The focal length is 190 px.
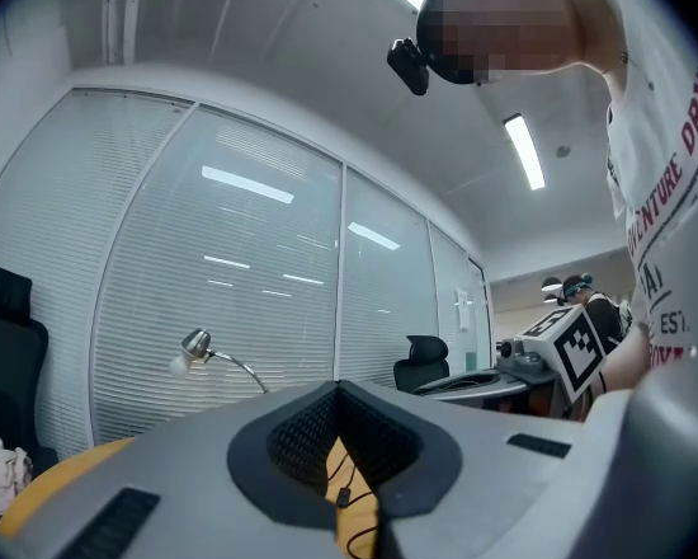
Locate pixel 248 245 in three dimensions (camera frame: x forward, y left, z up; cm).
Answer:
(79.9, 45.7, 15.8)

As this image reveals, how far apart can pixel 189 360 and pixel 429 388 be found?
0.448m

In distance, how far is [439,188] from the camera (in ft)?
8.291

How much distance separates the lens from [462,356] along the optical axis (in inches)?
72.66

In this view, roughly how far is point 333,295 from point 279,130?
1130 mm

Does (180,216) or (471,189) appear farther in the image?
(471,189)

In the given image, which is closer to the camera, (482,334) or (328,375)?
(328,375)

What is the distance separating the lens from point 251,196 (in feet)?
2.821

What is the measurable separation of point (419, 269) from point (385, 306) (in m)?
0.590

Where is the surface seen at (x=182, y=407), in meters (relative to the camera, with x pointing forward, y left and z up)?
(0.477, 0.619, -0.474)

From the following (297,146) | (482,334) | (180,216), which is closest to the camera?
(180,216)

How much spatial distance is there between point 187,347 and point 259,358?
1.479 feet

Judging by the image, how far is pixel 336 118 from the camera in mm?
1516

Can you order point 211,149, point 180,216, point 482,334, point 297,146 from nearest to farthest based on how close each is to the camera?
point 180,216 → point 211,149 → point 297,146 → point 482,334

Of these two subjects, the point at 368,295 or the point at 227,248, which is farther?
the point at 368,295

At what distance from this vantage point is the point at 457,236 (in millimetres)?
2497

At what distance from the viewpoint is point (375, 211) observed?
1427mm

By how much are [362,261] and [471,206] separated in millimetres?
2774

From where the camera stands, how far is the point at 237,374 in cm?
64.4

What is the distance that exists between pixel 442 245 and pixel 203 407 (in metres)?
2.392

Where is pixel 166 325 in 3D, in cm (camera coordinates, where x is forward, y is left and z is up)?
(52.6, 67.6, -16.6)

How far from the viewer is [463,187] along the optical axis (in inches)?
100.58

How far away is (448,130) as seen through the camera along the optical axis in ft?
6.190
